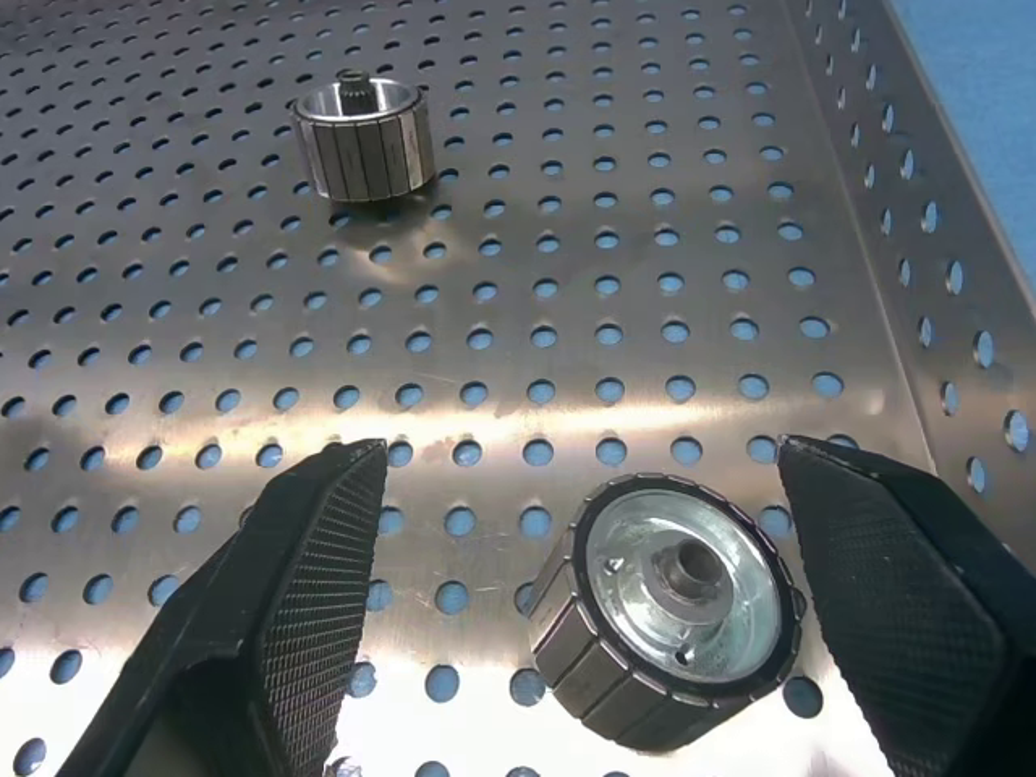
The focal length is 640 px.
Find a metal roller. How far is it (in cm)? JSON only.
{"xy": [361, 125], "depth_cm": 17.2}
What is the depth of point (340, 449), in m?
0.097
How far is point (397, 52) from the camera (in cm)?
25.4
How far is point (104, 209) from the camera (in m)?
0.219
